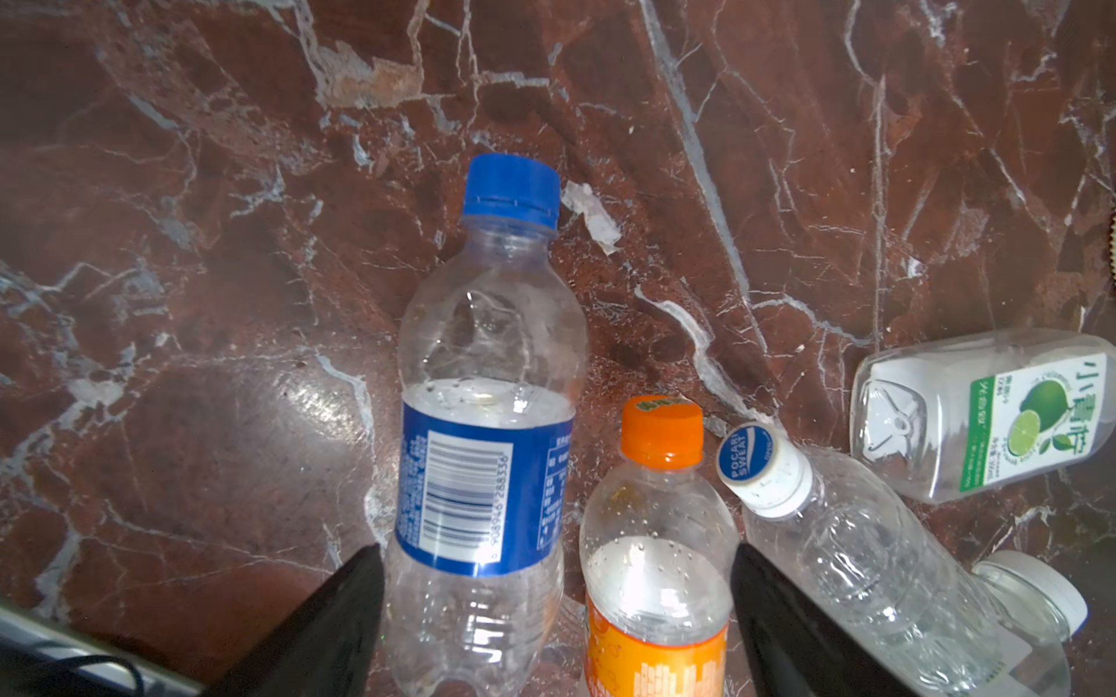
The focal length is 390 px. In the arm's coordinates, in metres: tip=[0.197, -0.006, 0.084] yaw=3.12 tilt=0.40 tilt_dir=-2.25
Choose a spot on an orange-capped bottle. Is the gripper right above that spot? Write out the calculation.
Orange-capped bottle: pixel (658, 543)
Where the gripper would land: (533, 520)
Error right in the picture ≈ 0.046 m
Error up in the picture ≈ -0.019 m
Picture right, in the arm's axes = (cos(yaw), sin(yaw)) = (cos(3.12), sin(3.12)) = (-1.000, 0.022)
Picture up, in the arm's axes = (-sin(yaw), cos(yaw)) = (-0.022, -1.000)
Move = error right * picture right + error up * picture up = 0.046 * (-1.000, 0.022) + (-0.019) * (-0.022, -1.000) = (-0.046, 0.020) m
Goal = tip + move = (0.197, -0.006) + (-0.046, 0.020) = (0.151, 0.014) m
Length of the move = sqrt((-0.046)^2 + 0.020^2) = 0.050 m
Lined up (within 0.02 m)? 0.050 >= 0.02, so no
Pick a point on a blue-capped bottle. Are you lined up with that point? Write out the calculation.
Blue-capped bottle: pixel (483, 434)
Where the gripper would land: (533, 520)
Error right in the picture ≈ -0.014 m
Error up in the picture ≈ 0.027 m
Picture right, in the arm's axes = (cos(yaw), sin(yaw)) = (cos(3.12), sin(3.12)) = (-1.000, 0.022)
Picture up, in the arm's axes = (-sin(yaw), cos(yaw)) = (-0.022, -1.000)
Move = error right * picture right + error up * picture up = -0.014 * (-1.000, 0.022) + 0.027 * (-0.022, -1.000) = (0.013, -0.027) m
Goal = tip + move = (0.197, -0.006) + (0.013, -0.027) = (0.210, -0.033) m
Length of the move = sqrt(0.013^2 + (-0.027)^2) = 0.030 m
Lined up (within 0.02 m)? 0.030 >= 0.02, so no
